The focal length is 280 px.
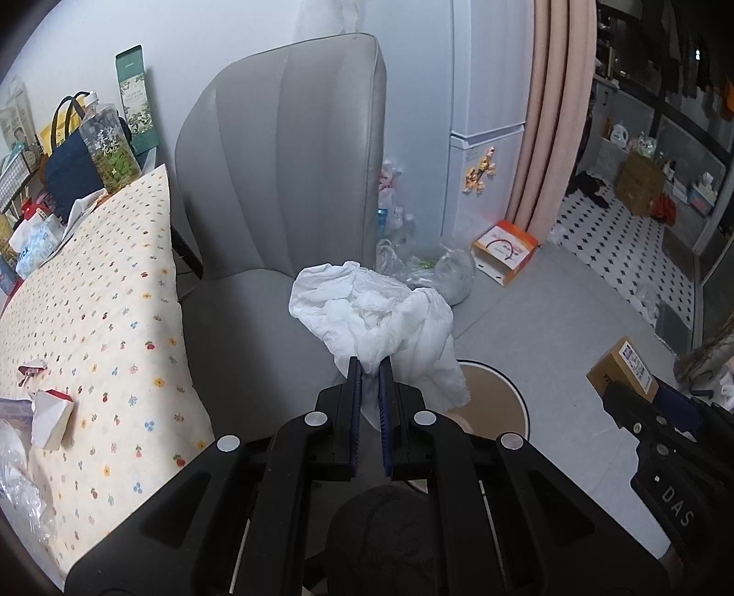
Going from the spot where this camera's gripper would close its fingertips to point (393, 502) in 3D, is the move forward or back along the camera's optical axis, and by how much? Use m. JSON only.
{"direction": "forward", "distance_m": 0.136}

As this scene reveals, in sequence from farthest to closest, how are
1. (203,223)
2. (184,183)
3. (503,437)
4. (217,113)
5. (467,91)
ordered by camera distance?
(467,91), (203,223), (184,183), (217,113), (503,437)

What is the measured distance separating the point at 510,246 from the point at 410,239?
43.1cm

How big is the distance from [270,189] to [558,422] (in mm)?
1044

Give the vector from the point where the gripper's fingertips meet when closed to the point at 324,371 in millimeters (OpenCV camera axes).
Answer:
(-69, 94, 319)

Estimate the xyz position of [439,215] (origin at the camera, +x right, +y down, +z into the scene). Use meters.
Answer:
(0.259, -0.279, 0.958)

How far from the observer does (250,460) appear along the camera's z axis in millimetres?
63

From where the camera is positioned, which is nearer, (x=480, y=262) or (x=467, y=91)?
(x=467, y=91)

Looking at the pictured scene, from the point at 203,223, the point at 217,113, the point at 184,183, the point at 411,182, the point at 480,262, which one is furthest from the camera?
the point at 480,262

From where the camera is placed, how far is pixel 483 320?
976 millimetres

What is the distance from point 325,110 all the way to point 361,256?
0.207 meters

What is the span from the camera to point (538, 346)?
88.4 cm

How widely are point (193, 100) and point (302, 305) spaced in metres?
0.945

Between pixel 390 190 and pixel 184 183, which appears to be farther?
pixel 390 190

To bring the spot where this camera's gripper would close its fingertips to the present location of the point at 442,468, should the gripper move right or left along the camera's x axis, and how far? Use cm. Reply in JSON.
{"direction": "right", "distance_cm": 1.8}

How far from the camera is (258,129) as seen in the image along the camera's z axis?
1.353ft

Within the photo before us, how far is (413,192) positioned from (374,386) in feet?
3.246

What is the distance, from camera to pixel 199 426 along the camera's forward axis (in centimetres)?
14.7

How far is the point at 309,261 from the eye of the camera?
0.522 metres

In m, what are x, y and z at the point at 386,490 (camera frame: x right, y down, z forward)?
(0.025, 0.251, 0.295)

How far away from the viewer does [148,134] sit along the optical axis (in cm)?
54.6

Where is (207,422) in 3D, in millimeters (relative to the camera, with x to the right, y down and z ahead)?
(-110, 89, 159)

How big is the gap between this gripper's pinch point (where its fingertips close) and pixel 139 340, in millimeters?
166

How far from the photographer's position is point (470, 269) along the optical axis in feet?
2.699

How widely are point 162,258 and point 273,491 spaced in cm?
27.8

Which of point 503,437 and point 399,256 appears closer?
point 503,437

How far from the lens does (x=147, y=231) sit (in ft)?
0.825
